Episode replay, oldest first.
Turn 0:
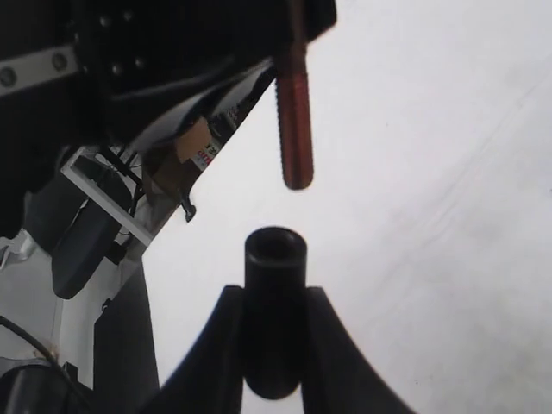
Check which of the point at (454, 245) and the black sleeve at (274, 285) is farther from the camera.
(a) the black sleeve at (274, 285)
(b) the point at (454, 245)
b
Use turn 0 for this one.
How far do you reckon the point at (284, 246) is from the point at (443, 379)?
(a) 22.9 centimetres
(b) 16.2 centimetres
a
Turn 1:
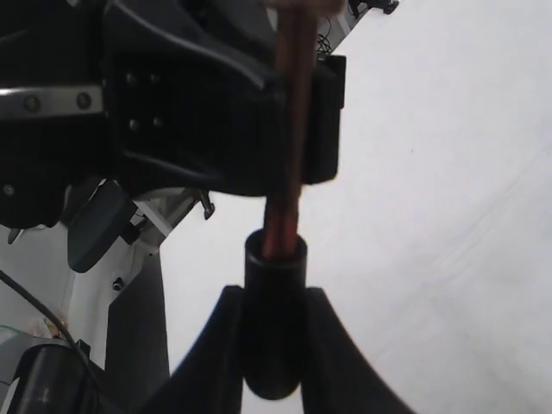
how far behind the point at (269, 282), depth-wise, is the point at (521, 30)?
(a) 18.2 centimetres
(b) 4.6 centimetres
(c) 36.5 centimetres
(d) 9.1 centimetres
c
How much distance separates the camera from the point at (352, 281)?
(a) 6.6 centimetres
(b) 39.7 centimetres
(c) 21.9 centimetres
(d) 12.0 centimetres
b
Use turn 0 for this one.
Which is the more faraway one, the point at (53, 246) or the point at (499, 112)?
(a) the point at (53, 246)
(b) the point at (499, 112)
a
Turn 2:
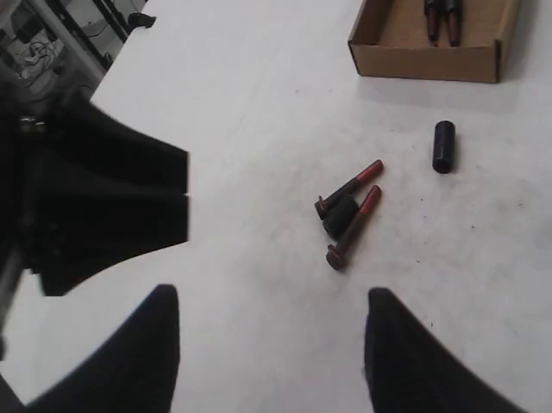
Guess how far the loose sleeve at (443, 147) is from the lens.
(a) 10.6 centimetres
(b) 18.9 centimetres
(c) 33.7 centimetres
c
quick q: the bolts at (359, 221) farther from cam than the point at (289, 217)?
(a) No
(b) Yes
a
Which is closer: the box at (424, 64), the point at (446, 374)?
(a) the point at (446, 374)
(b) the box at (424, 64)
a
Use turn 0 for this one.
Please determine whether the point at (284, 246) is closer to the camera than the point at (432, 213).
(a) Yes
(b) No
a
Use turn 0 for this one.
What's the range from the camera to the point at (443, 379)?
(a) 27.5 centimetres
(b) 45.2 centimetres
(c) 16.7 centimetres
a
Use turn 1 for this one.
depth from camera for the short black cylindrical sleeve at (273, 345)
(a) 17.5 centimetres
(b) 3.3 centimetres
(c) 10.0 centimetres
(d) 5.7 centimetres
c
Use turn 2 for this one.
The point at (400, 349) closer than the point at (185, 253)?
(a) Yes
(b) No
a
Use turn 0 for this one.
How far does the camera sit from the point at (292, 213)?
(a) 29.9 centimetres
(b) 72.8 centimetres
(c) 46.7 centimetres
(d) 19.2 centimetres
c
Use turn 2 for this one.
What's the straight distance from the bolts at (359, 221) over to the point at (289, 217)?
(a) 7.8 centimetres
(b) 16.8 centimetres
a
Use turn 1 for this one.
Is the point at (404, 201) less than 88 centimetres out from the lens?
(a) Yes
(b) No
a
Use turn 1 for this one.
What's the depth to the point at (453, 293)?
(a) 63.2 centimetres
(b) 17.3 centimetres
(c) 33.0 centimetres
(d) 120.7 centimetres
c
